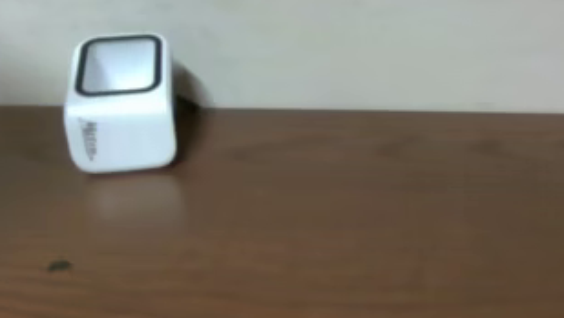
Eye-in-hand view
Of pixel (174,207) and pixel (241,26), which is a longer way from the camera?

Pixel (241,26) sits farther back.

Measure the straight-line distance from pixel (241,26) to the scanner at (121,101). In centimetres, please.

Around 15.4 cm.

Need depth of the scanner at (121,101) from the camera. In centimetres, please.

About 50.0 cm.

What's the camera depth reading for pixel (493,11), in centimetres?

Depth: 54.3 cm.

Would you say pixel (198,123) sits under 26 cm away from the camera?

No

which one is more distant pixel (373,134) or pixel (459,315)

Farther: pixel (373,134)

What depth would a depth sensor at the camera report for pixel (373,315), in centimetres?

34.5 cm.

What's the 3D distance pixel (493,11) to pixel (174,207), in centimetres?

I'd say 33.8 cm.

